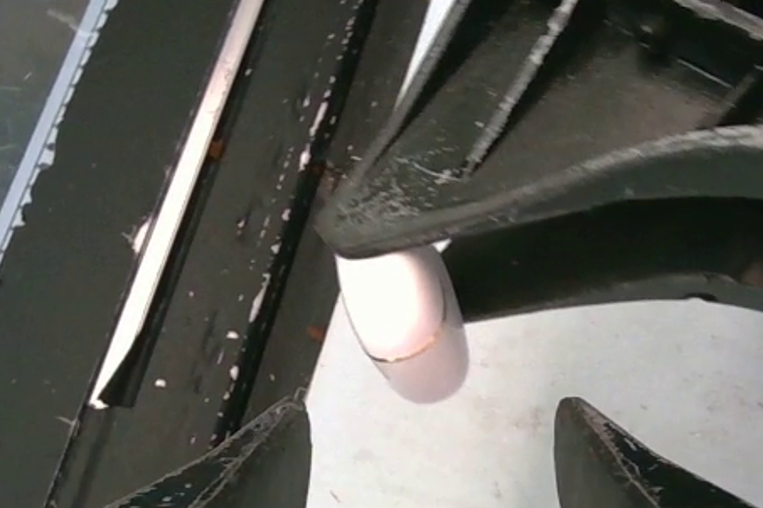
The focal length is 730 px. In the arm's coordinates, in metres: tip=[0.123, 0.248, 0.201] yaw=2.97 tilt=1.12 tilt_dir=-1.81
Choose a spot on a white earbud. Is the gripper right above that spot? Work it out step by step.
White earbud: at (398, 293)
Going straight down, the gripper lands at: (380, 460)
Error right in the picture ≈ -0.005 m (measured in the arm's xy plane; from this camera angle, the point appears right of the landing spot)
Error up in the picture ≈ 0.029 m
Picture right, in the arm's axes = (cos(yaw), sin(yaw)) = (cos(2.97), sin(2.97)) = (-0.985, 0.171)
Picture up, in the arm's axes = (-sin(yaw), cos(yaw)) = (-0.171, -0.985)
Move = error right × picture right + error up × picture up = -0.005 × (-0.985, 0.171) + 0.029 × (-0.171, -0.985) = (0.000, -0.029) m
Target = tip + move = (0.123, 0.248) + (0.000, -0.029) = (0.123, 0.219) m
Distance to move = √(0.000² + (-0.029)²) = 0.029 m
Lined up (within 0.02 m)? 0.029 ≥ 0.02, so no
